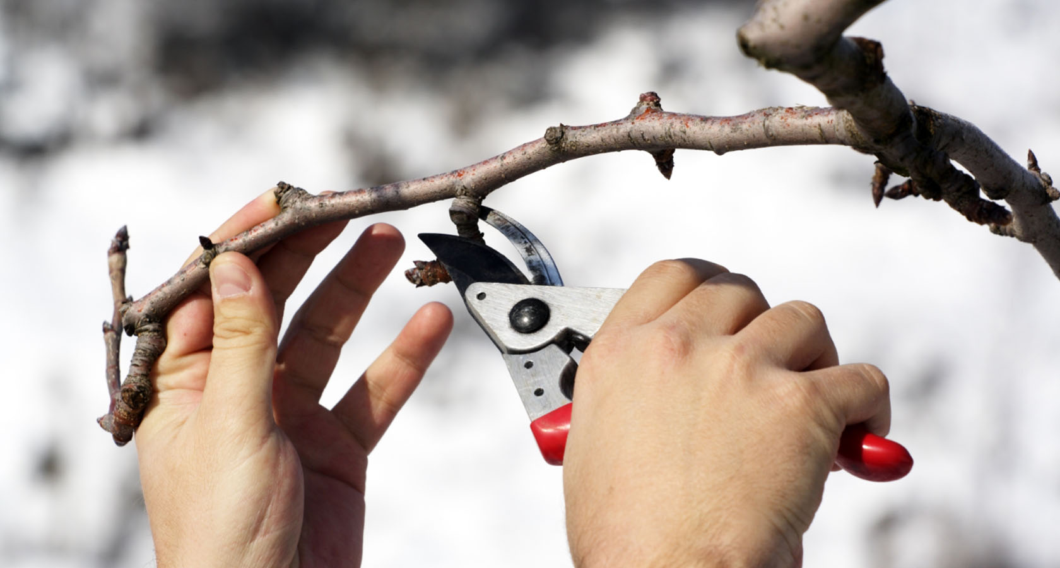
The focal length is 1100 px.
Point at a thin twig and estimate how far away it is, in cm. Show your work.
Pixel: (115, 320)
Edge pixels: (108, 430), (123, 227)
Apparent span = sqrt((123 - 108)**2 + (430 - 227)**2) = 204 px
Physical span ~ 7.6 cm
Distance = focal length * physical span / apparent span = 1100 * 7.6 / 204 = 41.0 cm
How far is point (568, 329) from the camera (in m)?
0.34
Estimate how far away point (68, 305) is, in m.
0.58
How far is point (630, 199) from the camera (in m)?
0.56
